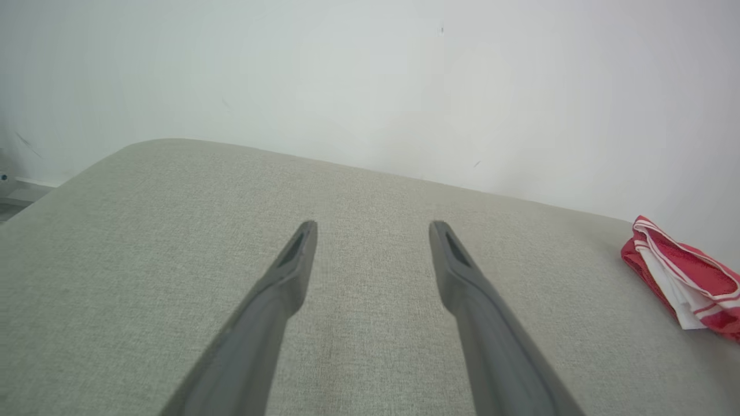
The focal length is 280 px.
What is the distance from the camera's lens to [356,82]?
56.1cm

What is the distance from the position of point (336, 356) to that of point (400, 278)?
0.307ft

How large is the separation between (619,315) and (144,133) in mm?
849

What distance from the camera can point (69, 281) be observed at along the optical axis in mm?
205

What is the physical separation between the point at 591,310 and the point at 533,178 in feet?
1.534

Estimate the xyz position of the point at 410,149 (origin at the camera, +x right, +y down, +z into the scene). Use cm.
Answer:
(9.8, -11.4, 63.8)

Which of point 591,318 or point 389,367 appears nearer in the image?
point 389,367

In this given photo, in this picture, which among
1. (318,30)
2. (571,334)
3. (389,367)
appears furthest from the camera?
(318,30)

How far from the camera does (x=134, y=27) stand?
1.617 feet

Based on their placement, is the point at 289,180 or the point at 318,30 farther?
the point at 318,30

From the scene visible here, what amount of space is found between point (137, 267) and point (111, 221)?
7.7 cm

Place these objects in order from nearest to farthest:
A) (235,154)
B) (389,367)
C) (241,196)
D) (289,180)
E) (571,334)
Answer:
1. (389,367)
2. (571,334)
3. (241,196)
4. (289,180)
5. (235,154)

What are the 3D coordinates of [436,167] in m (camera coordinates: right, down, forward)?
(0.163, -0.077, 0.665)

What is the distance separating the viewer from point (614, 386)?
0.763ft

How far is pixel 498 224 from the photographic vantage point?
402mm

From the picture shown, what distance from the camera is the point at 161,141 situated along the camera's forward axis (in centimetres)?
43.3

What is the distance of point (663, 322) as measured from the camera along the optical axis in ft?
1.014

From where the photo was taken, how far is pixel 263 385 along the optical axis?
63mm

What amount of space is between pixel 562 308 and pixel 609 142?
1.923 ft

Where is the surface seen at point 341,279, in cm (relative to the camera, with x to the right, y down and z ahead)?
(-2.3, 7.2, 25.6)

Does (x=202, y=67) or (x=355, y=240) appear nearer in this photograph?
(x=355, y=240)

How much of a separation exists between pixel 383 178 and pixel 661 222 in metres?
0.920

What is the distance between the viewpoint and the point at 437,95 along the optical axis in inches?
22.89
